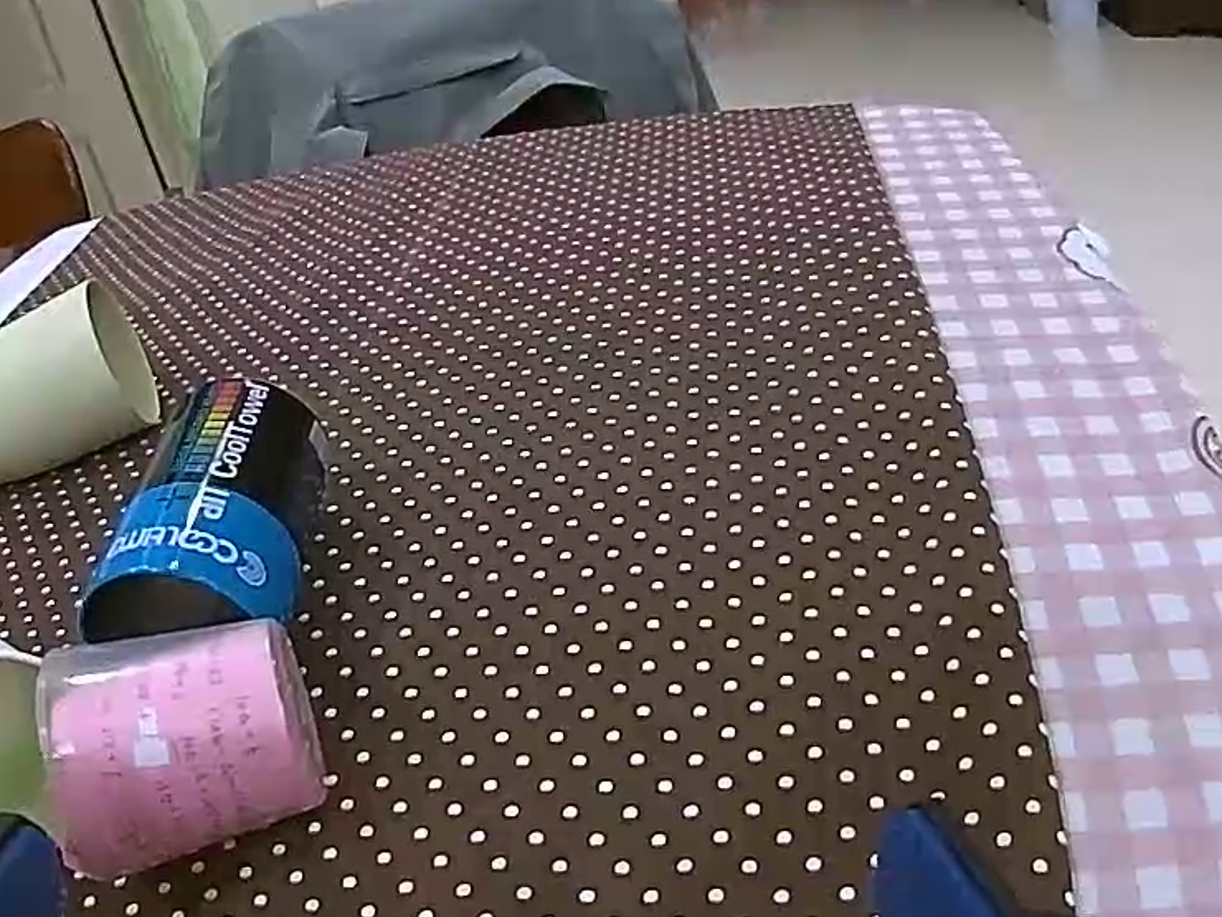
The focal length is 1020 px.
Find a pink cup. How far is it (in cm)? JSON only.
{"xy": [182, 744], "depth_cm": 24.9}
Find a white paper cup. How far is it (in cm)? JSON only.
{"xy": [63, 377], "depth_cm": 43.8}
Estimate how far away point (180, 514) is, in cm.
30.3
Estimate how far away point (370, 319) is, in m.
0.514
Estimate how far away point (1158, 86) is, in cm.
230.7
